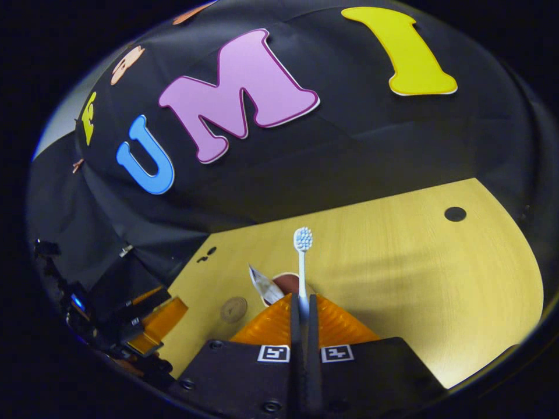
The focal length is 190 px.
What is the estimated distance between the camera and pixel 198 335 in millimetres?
359

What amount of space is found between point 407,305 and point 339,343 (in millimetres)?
235

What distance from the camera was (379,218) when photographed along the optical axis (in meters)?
0.412

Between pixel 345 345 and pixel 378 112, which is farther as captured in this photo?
pixel 378 112

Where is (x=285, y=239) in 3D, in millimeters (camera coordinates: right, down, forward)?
(16, 102, 559)

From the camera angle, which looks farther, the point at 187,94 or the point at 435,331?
the point at 187,94

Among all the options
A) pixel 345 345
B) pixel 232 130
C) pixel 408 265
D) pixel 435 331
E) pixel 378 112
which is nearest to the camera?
pixel 345 345

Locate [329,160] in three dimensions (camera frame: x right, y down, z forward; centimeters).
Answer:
(11.8, -13.6, 42.9)

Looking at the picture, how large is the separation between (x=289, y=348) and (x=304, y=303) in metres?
0.061

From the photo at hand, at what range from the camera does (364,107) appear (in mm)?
307

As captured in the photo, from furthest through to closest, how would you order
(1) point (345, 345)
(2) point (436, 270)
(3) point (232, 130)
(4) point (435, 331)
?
(3) point (232, 130)
(2) point (436, 270)
(4) point (435, 331)
(1) point (345, 345)

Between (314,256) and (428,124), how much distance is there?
45.2cm

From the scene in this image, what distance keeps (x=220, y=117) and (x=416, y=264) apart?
1.809 ft

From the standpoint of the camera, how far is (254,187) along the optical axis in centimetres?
55.4

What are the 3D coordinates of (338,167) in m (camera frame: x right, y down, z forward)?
(0.144, -0.120, 0.437)

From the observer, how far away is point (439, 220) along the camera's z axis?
29.1 cm

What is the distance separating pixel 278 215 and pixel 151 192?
55.8 centimetres

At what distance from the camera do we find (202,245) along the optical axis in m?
0.877

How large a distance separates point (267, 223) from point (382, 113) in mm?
563

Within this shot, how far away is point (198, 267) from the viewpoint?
696 mm

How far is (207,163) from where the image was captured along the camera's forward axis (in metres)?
0.515

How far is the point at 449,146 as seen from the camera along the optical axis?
287 mm

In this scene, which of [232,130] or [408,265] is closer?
[408,265]
